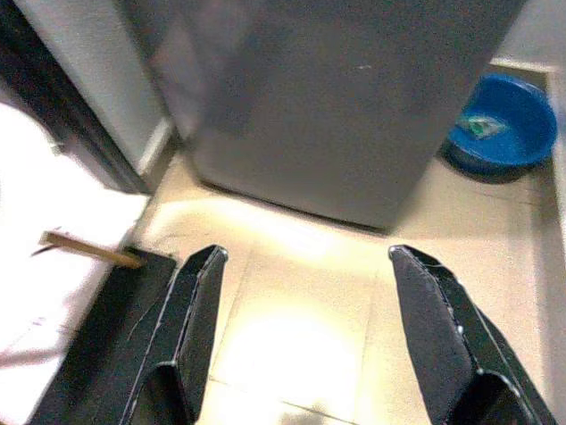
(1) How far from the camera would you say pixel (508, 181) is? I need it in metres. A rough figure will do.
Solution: 0.89
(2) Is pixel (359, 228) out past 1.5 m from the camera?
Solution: no
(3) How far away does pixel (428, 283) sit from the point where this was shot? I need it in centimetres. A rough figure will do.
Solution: 9
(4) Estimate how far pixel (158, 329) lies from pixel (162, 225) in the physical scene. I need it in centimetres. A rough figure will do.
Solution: 88
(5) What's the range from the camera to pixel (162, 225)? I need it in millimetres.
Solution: 907
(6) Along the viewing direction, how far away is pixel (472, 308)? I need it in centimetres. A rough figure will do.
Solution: 8
